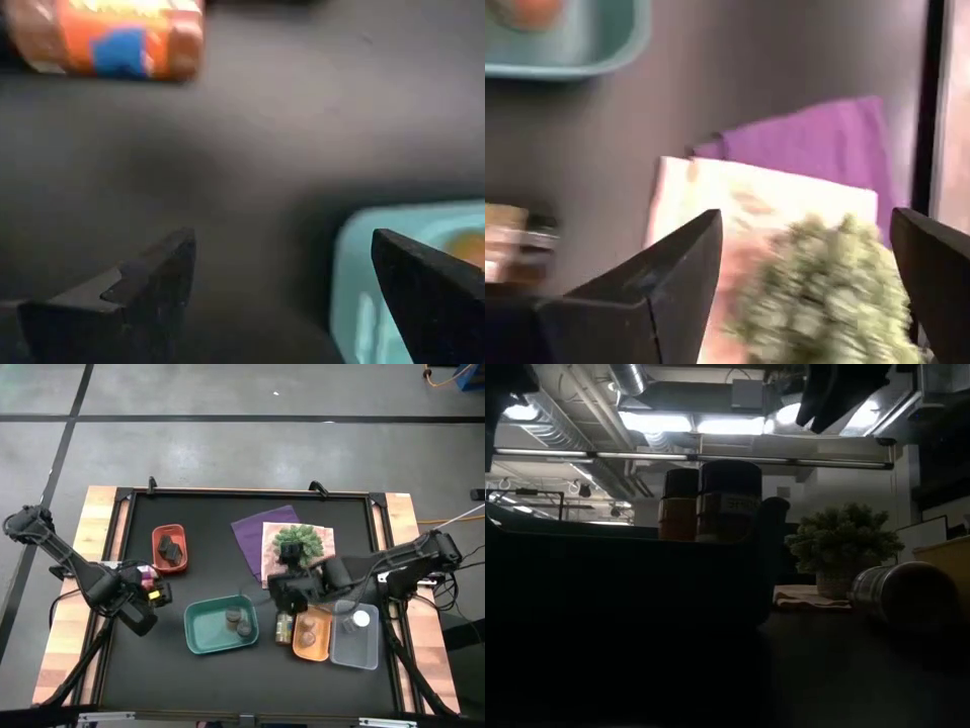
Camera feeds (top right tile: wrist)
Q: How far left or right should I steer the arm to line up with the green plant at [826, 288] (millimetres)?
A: Right 27mm
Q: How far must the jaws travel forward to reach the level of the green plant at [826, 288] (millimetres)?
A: 94mm
